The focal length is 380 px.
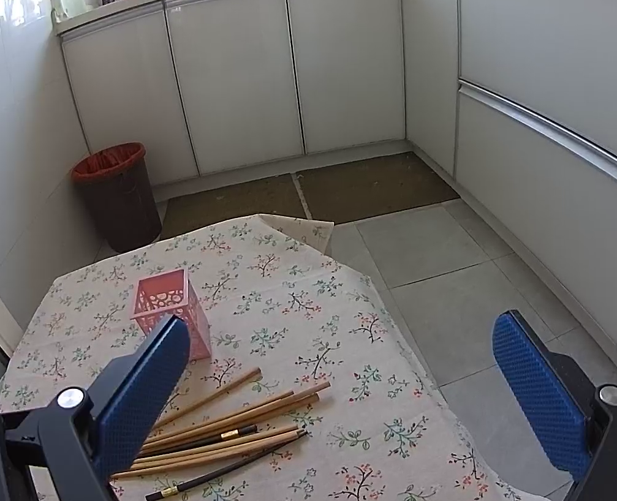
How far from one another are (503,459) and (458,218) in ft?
2.46

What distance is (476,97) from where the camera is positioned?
0.85 metres

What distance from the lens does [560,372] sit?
0.07 metres

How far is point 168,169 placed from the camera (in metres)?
1.33

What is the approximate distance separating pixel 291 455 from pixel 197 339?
187 mm

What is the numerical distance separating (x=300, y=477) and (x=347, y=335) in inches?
7.92

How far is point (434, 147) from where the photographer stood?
3.894ft

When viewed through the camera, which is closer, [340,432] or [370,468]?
[370,468]

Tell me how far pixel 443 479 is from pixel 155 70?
1.31 meters

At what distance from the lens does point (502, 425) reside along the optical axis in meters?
0.58

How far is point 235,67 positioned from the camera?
3.755 ft

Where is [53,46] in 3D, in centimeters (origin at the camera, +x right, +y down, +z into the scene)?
(-87.5, -64.1, 90.8)

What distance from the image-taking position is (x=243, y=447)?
36.8 cm

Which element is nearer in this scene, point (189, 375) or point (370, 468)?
point (370, 468)

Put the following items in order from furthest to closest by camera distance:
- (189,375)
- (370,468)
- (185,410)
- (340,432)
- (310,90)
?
(310,90)
(189,375)
(185,410)
(340,432)
(370,468)

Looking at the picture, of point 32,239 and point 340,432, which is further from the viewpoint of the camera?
point 32,239

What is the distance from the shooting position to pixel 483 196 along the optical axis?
967 mm

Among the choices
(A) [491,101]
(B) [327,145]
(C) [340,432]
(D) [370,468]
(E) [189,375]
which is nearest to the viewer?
(D) [370,468]

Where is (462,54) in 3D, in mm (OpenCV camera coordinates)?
(408, -519, 851)

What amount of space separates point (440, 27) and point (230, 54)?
681 mm

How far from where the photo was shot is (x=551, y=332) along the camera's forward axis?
707 mm

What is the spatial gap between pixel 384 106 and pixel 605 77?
952 millimetres

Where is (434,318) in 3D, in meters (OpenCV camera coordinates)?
(0.280, 0.157, 0.814)
